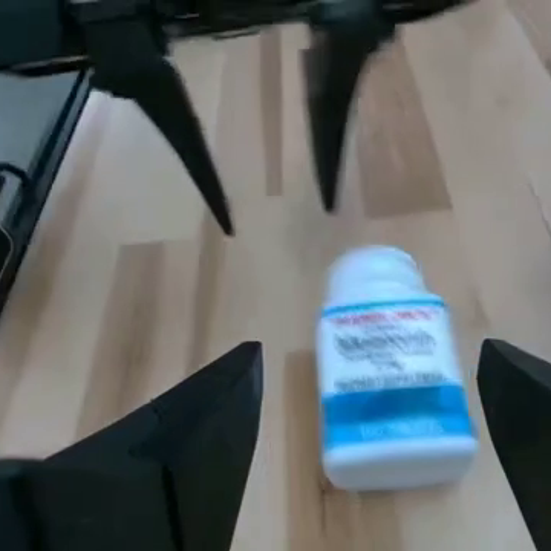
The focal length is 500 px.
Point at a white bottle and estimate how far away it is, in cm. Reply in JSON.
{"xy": [398, 427], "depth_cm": 15.4}
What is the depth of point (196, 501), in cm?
6.8
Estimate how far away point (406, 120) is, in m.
0.318
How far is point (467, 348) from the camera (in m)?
0.213
